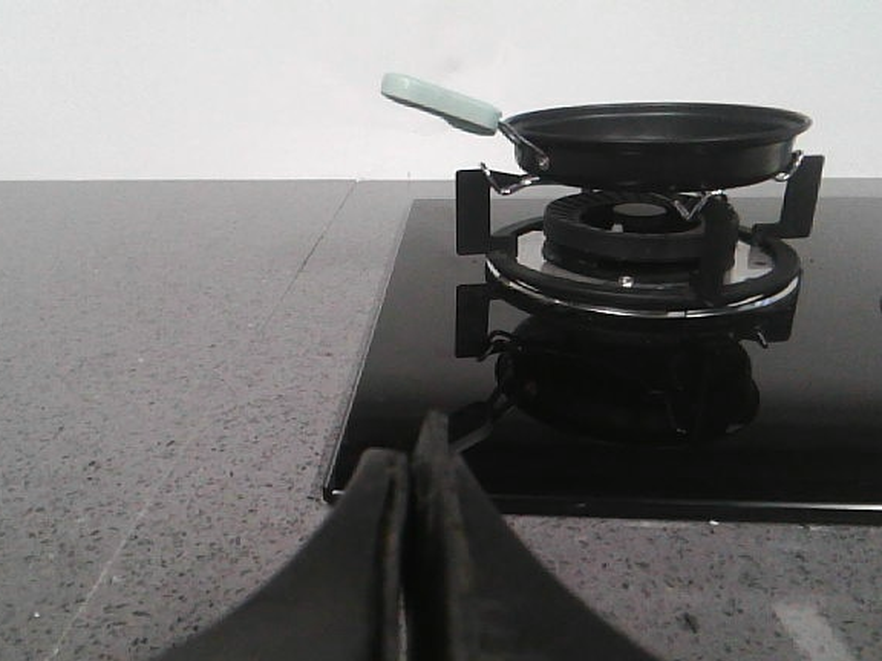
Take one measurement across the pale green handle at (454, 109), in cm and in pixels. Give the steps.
Physical size ~ 6.2 cm
Edges: (382, 83), (497, 125)
Size in the image = sqrt((497 - 382)**2 + (125 - 83)**2) = 122 px
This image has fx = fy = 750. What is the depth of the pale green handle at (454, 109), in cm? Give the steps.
Depth = focal length * physical size / size in the image = 750 * 6.2 / 122 = 38.1 cm
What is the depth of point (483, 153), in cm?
71.3
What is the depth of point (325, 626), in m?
0.068
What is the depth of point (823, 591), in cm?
21.1
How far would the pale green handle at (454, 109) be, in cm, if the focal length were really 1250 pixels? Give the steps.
Depth = focal length * physical size / size in the image = 1250 * 6.2 / 122 = 63.5 cm
